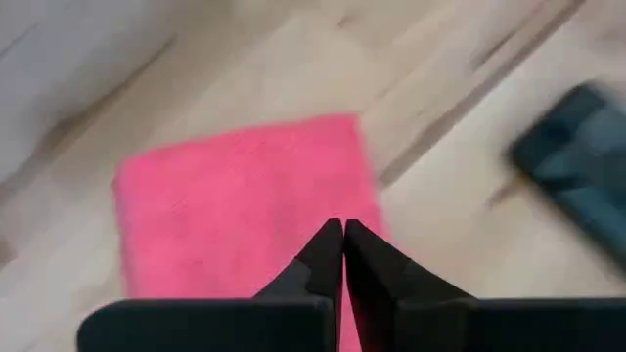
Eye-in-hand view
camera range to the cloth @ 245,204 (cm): 20.8
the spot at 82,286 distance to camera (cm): 20.7
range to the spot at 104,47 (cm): 23.4
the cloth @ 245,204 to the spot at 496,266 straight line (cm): 16.2
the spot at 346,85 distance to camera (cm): 21.7
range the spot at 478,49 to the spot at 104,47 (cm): 27.1
